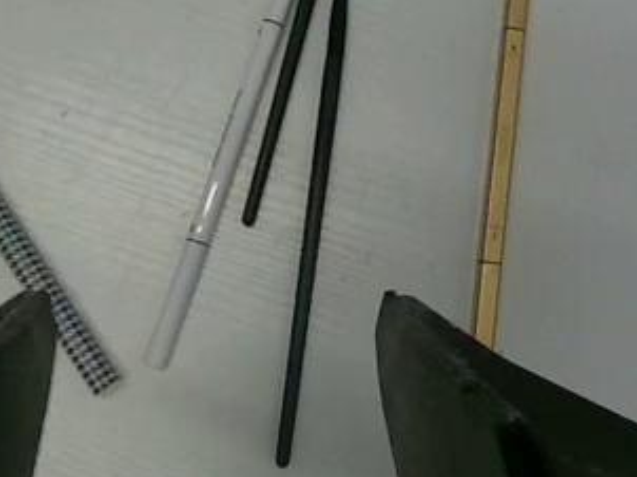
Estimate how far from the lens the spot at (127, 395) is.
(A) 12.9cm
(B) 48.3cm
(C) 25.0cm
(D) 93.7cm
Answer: (C)
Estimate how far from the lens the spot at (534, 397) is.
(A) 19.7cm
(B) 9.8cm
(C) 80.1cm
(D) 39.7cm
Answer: (B)
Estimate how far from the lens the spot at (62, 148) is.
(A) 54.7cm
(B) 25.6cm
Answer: (B)
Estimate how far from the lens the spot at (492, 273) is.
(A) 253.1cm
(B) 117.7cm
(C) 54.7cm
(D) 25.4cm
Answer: (D)
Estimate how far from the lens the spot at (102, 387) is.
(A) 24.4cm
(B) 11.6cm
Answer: (A)
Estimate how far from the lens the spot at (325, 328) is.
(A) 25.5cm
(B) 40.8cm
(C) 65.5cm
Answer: (A)
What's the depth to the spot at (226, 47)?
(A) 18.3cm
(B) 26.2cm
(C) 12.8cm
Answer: (B)
